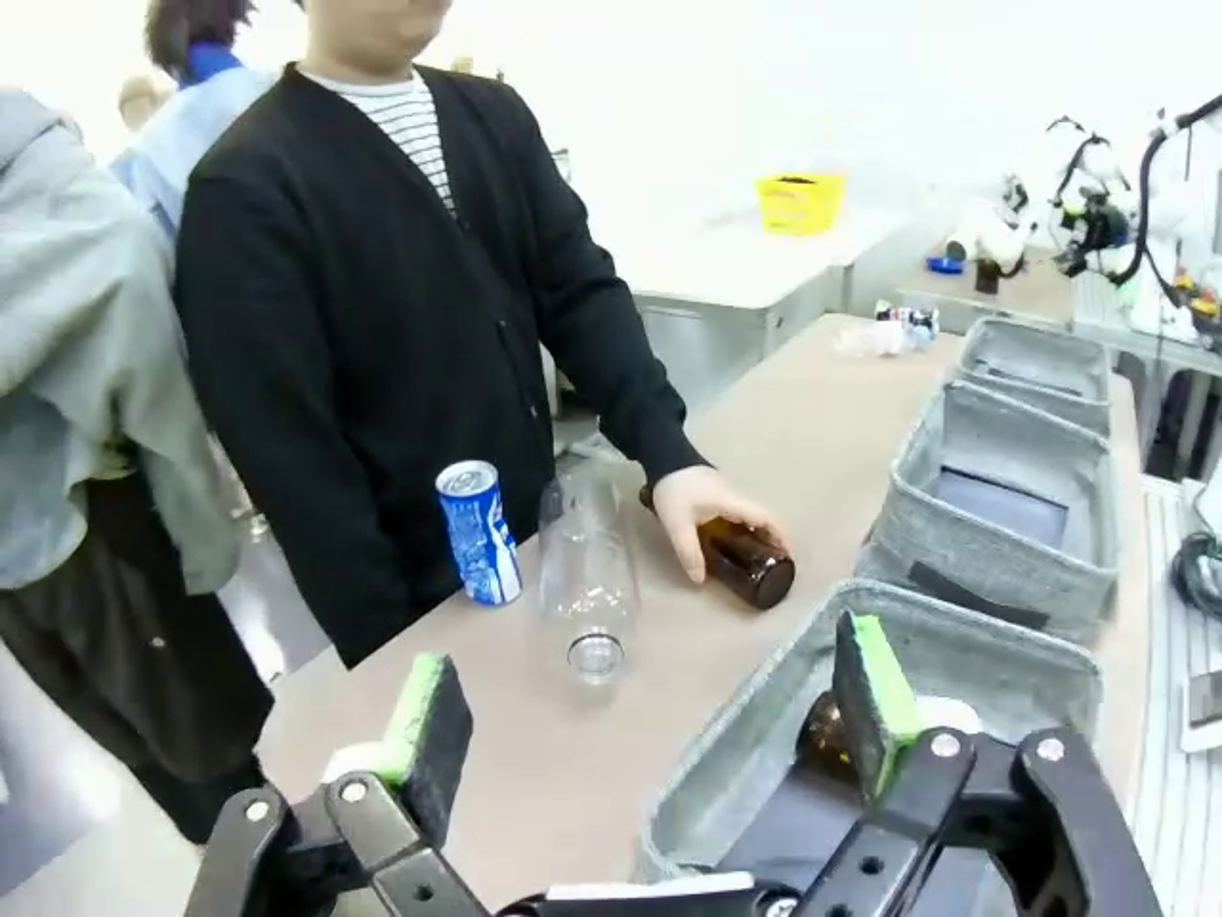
What does the SWEAT can measure across, in m?
0.05 m
Camera distance of the basket at (799, 201), in m?
2.09 m
Measure the straight-line distance from the basket at (799, 201) to the SWEAT can at (482, 545). Use m.
1.92 m
